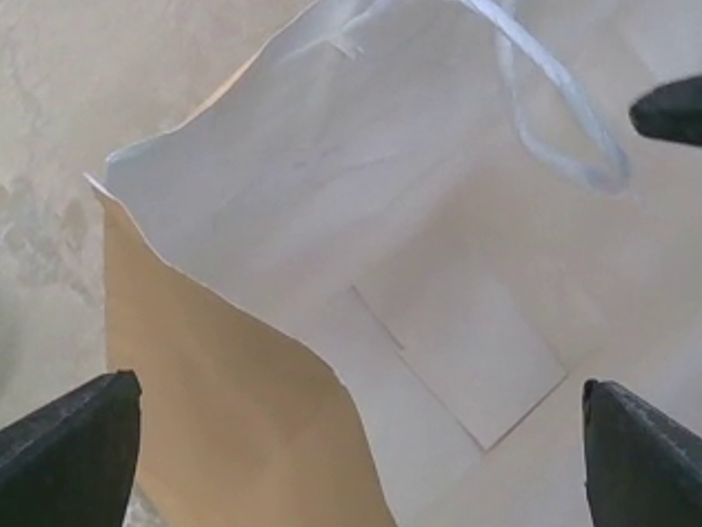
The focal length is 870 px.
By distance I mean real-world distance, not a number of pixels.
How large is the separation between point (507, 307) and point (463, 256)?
36 millimetres

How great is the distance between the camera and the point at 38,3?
46.8cm

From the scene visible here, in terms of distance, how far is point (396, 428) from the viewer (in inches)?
16.72

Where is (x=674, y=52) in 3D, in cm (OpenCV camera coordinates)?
(11.2, -7.3, 29.1)

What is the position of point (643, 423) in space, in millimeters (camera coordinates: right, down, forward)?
(40, 22, 116)

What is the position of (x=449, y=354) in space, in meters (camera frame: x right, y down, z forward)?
(0.051, 0.047, 0.445)

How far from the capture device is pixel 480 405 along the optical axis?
17.24 inches

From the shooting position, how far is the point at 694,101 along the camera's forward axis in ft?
0.453

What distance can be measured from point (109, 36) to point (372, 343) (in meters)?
0.216

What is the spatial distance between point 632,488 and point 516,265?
34.5 cm

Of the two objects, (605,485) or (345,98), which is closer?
(605,485)

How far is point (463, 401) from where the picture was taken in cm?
43.7

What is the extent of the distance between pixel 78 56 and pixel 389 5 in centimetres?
31.8

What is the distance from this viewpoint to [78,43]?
1.523 feet

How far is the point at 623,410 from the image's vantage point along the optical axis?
0.124 m

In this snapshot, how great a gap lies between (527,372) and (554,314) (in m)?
0.033

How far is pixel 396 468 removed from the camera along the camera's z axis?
0.418m

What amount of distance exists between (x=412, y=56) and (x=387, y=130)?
3.6cm

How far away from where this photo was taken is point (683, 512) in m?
0.095
